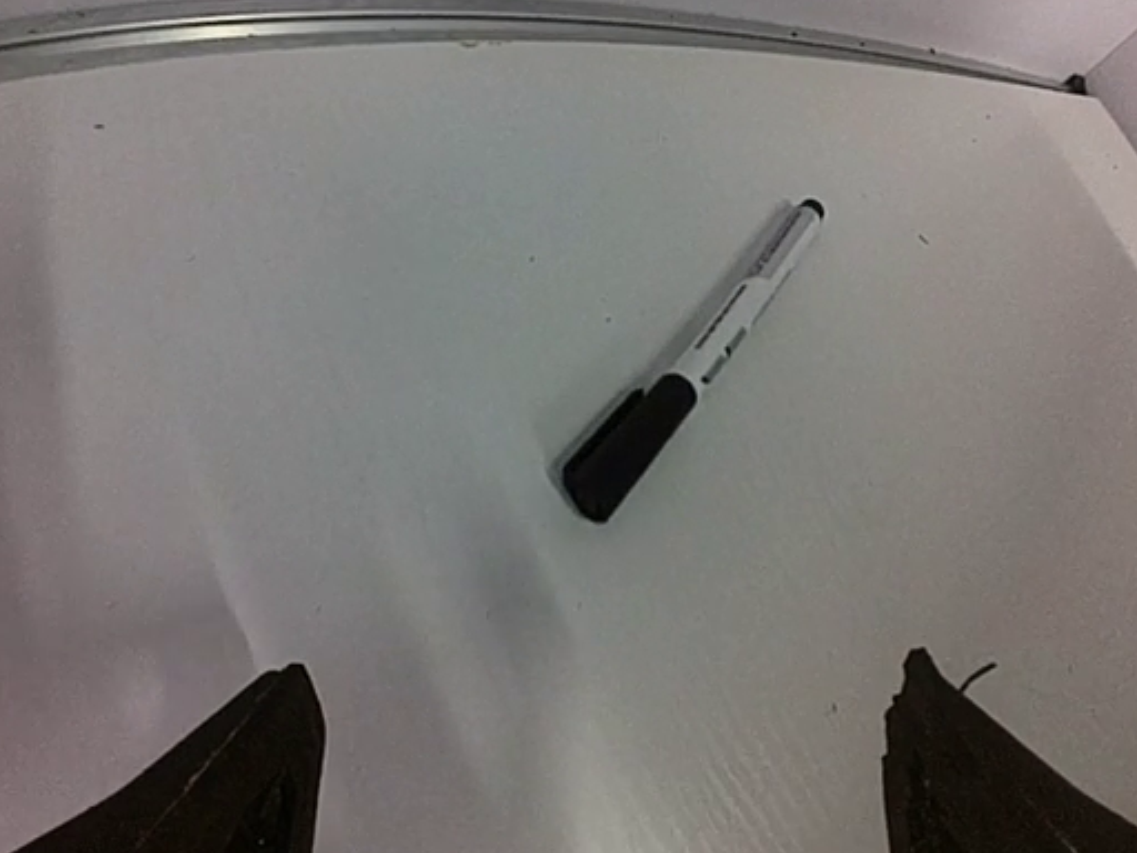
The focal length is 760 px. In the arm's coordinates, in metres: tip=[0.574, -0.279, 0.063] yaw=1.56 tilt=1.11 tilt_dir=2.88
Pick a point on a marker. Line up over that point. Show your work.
Marker: at (614, 456)
Where the gripper would land: (488, 733)
Error right in the picture: about 0.021 m
Error up in the picture: about 0.062 m
Picture right, in the arm's axes = (cos(yaw), sin(yaw)) = (cos(1.56), sin(1.56)) = (0.011, 1.000)
Picture up, in the arm's axes = (-sin(yaw), cos(yaw)) = (-1.000, 0.011)
Move = error right * picture right + error up * picture up = 0.021 * (0.011, 1.000) + 0.062 * (-1.000, 0.011) = (-0.062, 0.022) m
Goal = tip + move = (0.574, -0.279) + (-0.062, 0.022) = (0.512, -0.257) m
Length of the move = sqrt((-0.062)^2 + 0.022^2) = 0.066 m
Already lined up (within 0.02 m)? 0.066 >= 0.02, so no
